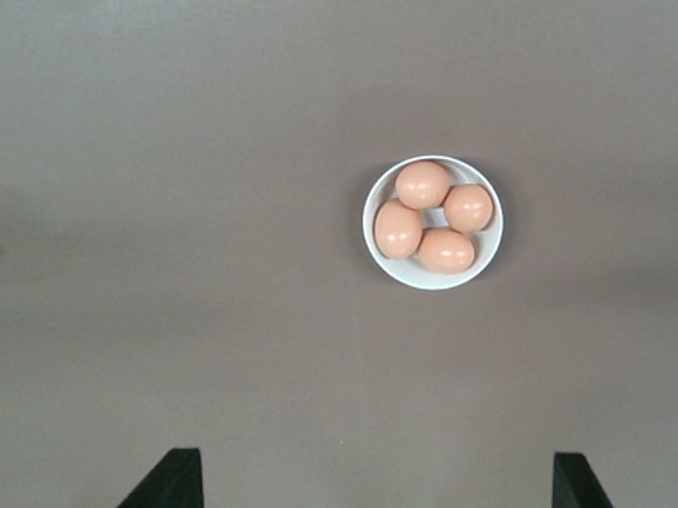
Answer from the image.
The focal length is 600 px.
Operator: Which way and how far, on each of its three axes, should the hand travel to reach the orange-brown egg at (447, 249)? Measure in m.
Robot: 0.035 to the right, 0.018 up, 0.354 forward
Operator: How far ahead of your fingertips is the bowl at (410, 272), counting only the way the gripper faces? Measure in m. Leave out the unit.
Robot: 0.371
Operator: How much do the fingers need to go left or right to get in line with the bowl at (410, 272)? Measure in m.
Robot: 0.003 to the right
